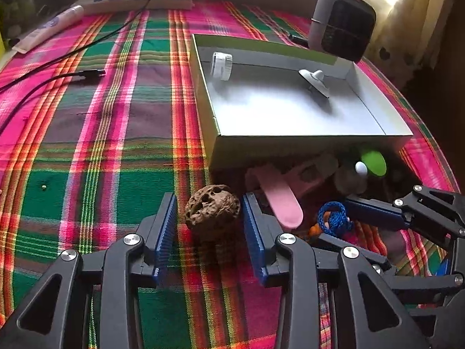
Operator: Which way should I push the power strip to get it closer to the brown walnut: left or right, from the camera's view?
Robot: Right.
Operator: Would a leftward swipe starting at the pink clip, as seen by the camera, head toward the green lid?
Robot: No.
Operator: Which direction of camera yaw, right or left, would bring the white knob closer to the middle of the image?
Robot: Right.
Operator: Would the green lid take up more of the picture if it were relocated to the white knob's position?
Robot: No.
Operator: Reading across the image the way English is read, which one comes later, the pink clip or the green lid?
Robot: The green lid.
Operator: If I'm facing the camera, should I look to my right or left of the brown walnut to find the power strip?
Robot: Right.
